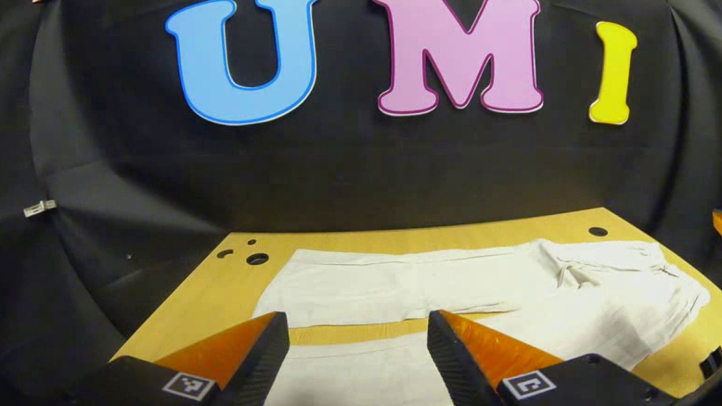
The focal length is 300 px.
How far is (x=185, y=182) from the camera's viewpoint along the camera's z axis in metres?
0.61

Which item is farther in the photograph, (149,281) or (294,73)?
(149,281)

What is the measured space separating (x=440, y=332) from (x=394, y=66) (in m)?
0.49

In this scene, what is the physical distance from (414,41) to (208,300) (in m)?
0.67

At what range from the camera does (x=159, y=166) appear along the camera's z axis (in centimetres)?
58.5

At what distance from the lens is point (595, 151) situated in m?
0.56

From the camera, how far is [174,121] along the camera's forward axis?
52.8 cm

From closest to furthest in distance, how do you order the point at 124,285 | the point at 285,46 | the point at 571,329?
1. the point at 571,329
2. the point at 285,46
3. the point at 124,285

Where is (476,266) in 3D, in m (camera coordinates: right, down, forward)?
(0.216, 0.138, 0.517)

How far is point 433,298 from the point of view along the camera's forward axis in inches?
17.96

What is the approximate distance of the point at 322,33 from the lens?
1.476 feet

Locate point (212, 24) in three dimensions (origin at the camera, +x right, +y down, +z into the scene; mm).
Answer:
(-289, -386, 421)

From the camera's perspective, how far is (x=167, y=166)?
0.59m

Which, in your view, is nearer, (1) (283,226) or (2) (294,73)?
(2) (294,73)

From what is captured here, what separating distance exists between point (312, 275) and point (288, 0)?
0.59m

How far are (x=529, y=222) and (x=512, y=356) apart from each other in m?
0.66

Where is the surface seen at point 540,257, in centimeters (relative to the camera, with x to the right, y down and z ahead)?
(35.5, 12.8, 50.5)

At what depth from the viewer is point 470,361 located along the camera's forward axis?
3.97 inches

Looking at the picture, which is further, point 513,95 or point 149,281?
point 149,281

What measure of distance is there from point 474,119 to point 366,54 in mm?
253

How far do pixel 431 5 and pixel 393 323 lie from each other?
0.61 meters

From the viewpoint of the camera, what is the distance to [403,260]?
56.6 cm

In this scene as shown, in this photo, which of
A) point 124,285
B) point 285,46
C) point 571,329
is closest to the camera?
point 571,329
